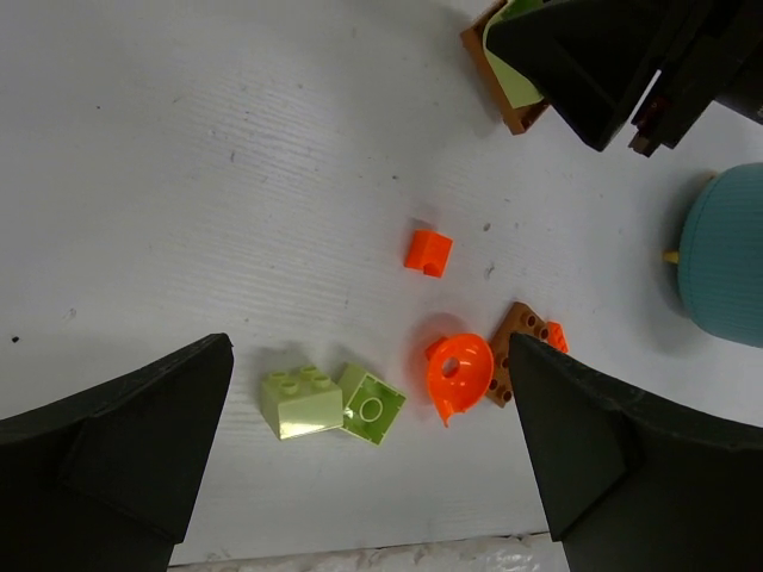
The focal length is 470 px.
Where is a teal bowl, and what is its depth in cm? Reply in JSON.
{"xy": [721, 237], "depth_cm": 32.6}
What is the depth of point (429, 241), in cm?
25.2
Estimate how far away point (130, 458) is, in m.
0.093
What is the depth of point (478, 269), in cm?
28.9
